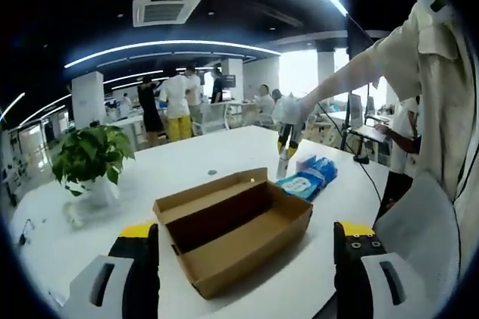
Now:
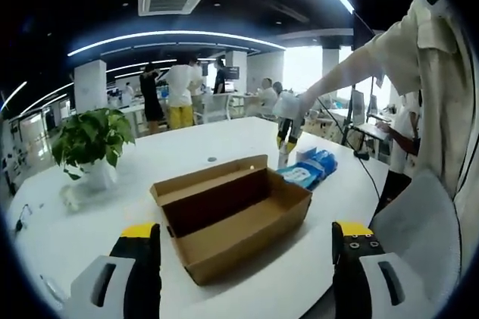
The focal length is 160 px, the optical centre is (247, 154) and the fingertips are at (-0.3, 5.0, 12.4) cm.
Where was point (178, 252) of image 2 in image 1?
[184, 268]
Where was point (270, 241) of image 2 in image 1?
[273, 254]
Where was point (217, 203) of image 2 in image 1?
[219, 218]
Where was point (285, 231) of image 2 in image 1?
[288, 243]
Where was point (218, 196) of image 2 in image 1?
[220, 211]
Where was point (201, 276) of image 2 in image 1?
[208, 290]
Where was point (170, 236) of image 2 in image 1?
[176, 254]
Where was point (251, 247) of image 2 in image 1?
[255, 261]
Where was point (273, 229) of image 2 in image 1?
[276, 242]
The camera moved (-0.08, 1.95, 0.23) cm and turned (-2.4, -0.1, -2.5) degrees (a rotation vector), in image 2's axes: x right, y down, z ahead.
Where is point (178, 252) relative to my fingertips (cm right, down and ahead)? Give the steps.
In image 1: (184, 268)
Lens distortion: too large to triangulate
Estimated depth ≈ 19.3 cm
Right of the camera ≈ -10.4 cm
Down from the camera ≈ 14.8 cm
Offset = (right, down, depth) − fingertips = (-10.4, 14.8, 19.3) − (-0.3, 5.0, 12.4) = (-10.1, 9.8, 6.9) cm
Between the fingers? no
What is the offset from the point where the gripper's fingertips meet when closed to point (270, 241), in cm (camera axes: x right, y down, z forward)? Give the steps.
In image 1: (273, 254)
Lens distortion: too large to triangulate
Estimated depth ≈ 28.8 cm
Right of the camera ≈ 4.6 cm
Down from the camera ≈ 17.6 cm
Offset = (right, down, depth) − fingertips = (4.6, 17.6, 28.8) − (-0.3, 5.0, 12.4) = (4.9, 12.6, 16.4) cm
Between the fingers? no
